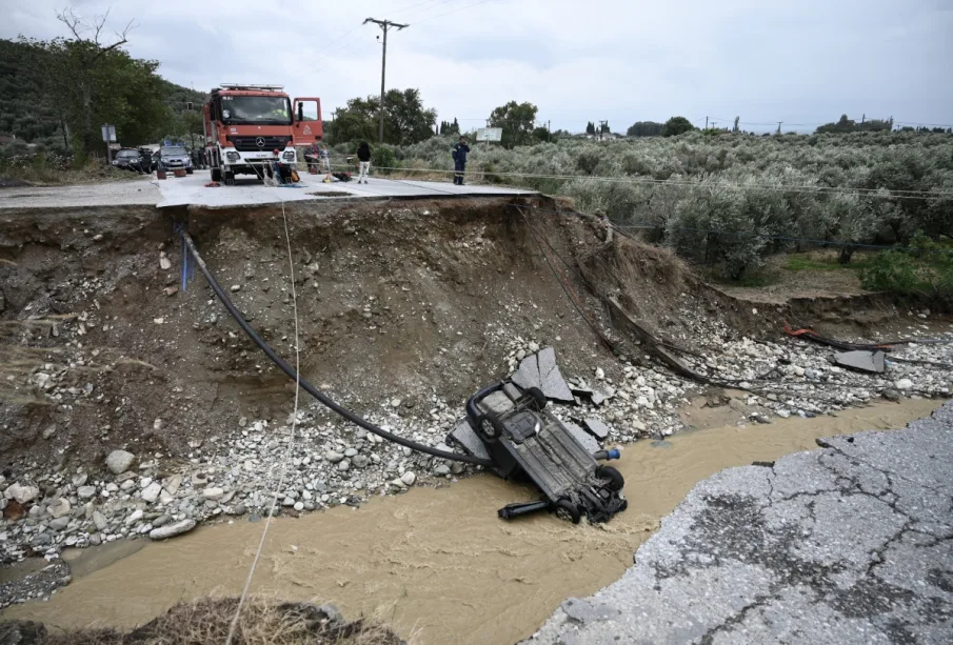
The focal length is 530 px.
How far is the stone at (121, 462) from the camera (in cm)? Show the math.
Endpoints: (104, 461), (134, 461)
Actual size ~ 34.9 cm
Apparent size = 134 - 104 = 30 px
Distance from the camera = focal length * actual size / apparent size = 530 * 34.9 / 30 = 616.6 cm
